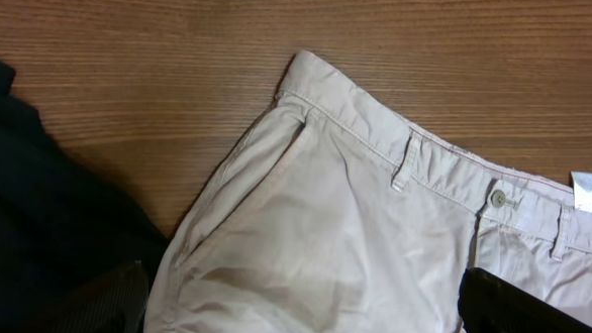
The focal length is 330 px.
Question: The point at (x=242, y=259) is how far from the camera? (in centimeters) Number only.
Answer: 27.3

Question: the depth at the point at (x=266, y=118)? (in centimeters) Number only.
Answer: 26.6

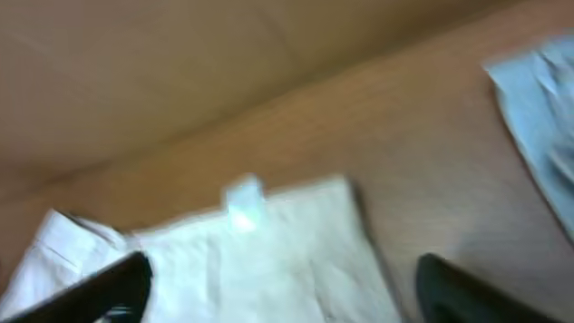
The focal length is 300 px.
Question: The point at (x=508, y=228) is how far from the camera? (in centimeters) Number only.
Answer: 14.6

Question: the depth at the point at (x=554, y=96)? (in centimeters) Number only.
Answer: 14.5

